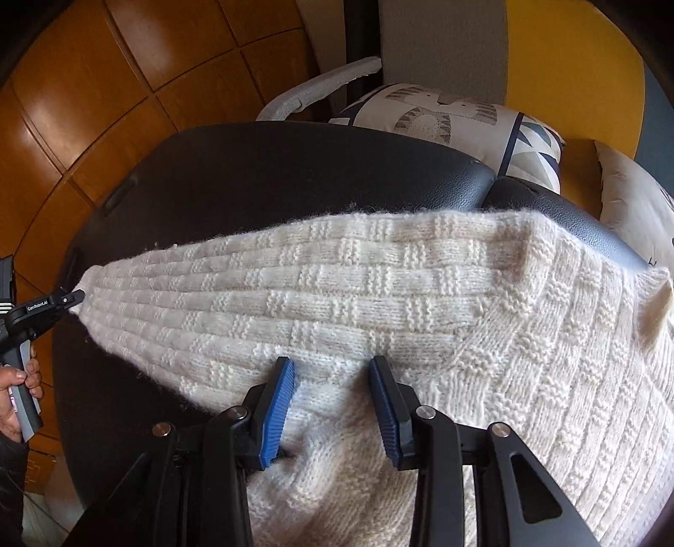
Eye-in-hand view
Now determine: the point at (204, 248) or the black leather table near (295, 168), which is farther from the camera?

the black leather table near (295, 168)

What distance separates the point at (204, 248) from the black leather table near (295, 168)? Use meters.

0.120 m

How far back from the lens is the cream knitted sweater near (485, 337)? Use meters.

0.099 m

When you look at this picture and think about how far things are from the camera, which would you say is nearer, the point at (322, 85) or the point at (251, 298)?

the point at (251, 298)

